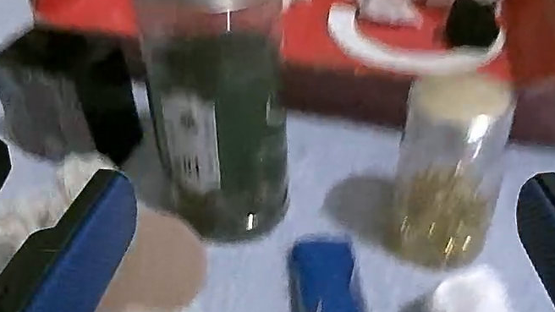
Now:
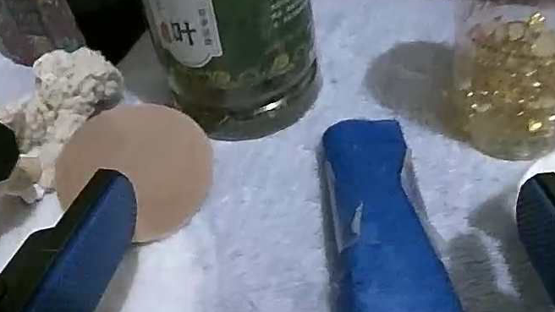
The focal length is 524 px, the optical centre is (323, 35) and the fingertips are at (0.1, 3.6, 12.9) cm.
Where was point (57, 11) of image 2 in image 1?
[75, 122]
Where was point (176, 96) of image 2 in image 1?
[176, 206]
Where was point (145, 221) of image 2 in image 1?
[156, 305]
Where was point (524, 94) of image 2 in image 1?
[444, 227]
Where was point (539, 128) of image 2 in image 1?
[455, 248]
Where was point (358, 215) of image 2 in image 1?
[318, 307]
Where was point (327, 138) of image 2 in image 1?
[295, 249]
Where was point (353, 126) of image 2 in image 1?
[315, 240]
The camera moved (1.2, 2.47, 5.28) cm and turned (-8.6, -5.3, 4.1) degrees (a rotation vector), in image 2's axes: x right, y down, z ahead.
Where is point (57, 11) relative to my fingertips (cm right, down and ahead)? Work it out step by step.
Match in image 1: (75, 122)
Lens distortion: noticeable, but triangulation still works here
With the camera's turn undone = (75, 122) rotated by (8.6, 5.3, -4.1) degrees = (139, 56)
Parallax in x = 139 − 57 = 82 px
Pixels from centre = 139 − 323 = -184 px
Depth = (focal length × move right − pixels from centre × move ahead) / parallax = (524 × 1.2 − (-184) × 5.28) / 82 = (628.8 − (-971.52)) / 82 = 1600.32 / 82 = 19.5 cm
Right of the camera ≈ -10.9 cm
Down from the camera ≈ -1.0 cm
Offset = (right, down, depth) − fingertips = (-10.9, -1.0, 19.5) − (0.1, 3.6, 12.9) = (-11.0, -4.6, 6.6) cm
Between the fingers? no
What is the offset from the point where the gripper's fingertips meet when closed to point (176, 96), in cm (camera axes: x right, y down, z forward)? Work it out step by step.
Match in image 1: (176, 206)
Lens distortion: too large to triangulate
Depth ≈ 17.8 cm
Right of the camera ≈ -5.2 cm
Down from the camera ≈ 2.2 cm
Offset = (right, down, depth) − fingertips = (-5.2, 2.2, 17.8) − (0.1, 3.6, 12.9) = (-5.3, -1.4, 4.9) cm
Between the fingers? no
